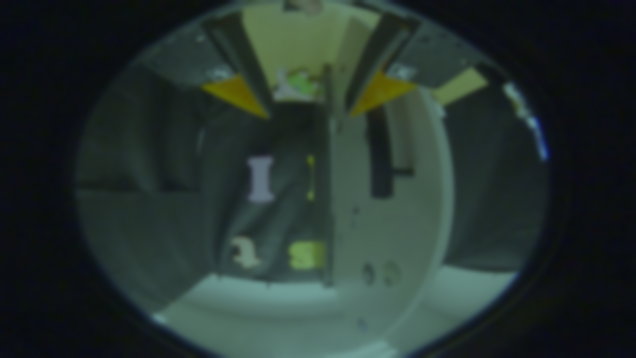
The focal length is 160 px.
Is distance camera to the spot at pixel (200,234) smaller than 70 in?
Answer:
Yes.
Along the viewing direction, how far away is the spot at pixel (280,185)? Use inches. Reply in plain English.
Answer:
Roughly 36.3 in.
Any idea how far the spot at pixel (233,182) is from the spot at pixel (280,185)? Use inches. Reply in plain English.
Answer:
Roughly 11.3 in in a straight line.
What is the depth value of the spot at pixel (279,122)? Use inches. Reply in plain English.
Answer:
37.2 in or so.
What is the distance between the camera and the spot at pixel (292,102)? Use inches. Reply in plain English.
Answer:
The spot at pixel (292,102) sits about 38.4 in away.
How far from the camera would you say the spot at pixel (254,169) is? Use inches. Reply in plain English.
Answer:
Close to 35.4 in.
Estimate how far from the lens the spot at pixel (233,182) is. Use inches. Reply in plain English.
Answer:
Maybe 34.4 in.
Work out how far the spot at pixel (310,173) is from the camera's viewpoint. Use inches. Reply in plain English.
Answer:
Roughly 37.8 in.
